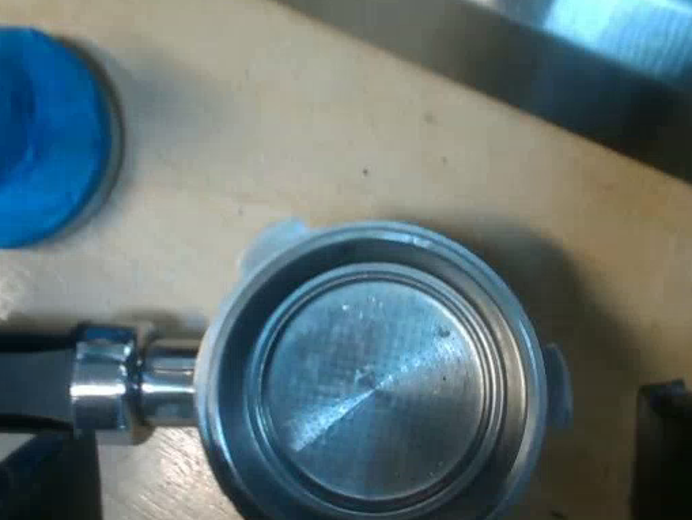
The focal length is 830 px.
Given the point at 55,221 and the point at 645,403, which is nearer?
the point at 645,403

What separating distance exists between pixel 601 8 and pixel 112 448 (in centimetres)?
13.6

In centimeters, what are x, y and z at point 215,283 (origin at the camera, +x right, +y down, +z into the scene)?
(-2.9, 0.5, 18.7)

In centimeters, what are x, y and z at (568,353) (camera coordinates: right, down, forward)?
(4.7, 2.0, 17.4)

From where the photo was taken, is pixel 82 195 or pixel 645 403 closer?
pixel 645 403

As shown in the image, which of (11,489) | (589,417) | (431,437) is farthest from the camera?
(589,417)

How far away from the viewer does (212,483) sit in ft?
0.60

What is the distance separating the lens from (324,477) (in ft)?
0.50

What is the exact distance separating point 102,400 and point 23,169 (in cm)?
5.3

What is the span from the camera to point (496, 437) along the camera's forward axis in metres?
0.15

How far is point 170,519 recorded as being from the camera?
0.604 feet

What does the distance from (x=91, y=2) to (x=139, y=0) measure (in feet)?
0.04

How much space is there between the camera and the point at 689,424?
0.290 ft

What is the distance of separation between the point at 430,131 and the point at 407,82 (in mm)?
12

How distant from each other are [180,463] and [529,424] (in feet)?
0.28

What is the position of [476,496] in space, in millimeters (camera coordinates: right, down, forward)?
(23, 41, 143)

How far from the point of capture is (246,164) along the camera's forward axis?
7.43 inches

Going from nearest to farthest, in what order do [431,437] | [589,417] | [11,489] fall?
[11,489] < [431,437] < [589,417]

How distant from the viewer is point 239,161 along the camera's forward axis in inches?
7.44

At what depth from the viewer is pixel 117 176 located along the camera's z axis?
19.3 centimetres

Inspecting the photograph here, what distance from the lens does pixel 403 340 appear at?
15.4 cm

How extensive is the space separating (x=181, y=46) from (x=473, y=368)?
0.10 metres

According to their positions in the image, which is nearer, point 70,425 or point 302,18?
point 70,425
